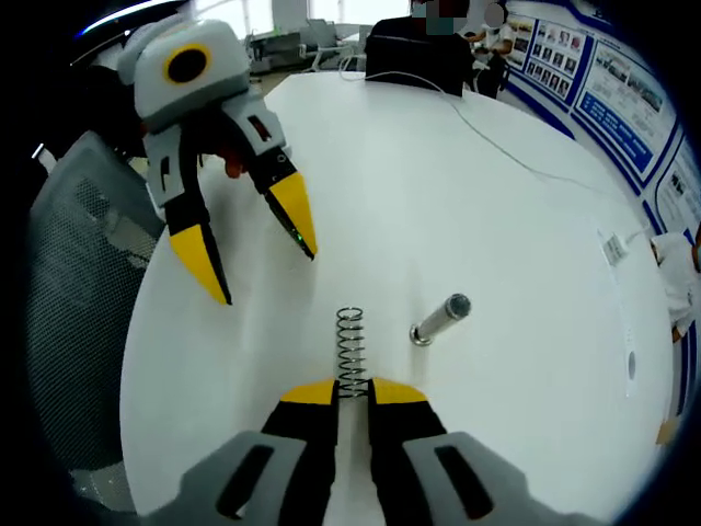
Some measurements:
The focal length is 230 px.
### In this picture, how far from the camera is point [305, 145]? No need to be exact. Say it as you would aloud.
Two hundred thirty-eight millimetres.

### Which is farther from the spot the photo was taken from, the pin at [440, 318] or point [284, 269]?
Point [284, 269].

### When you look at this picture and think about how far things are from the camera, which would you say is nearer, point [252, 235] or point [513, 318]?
Point [513, 318].

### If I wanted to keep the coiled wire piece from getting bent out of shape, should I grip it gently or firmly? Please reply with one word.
Gently

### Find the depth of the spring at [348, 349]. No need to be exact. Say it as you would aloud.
One hundred thirty-six millimetres.

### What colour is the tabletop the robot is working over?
White

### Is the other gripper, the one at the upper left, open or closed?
It is open, with a wide gap between its two fingertips.

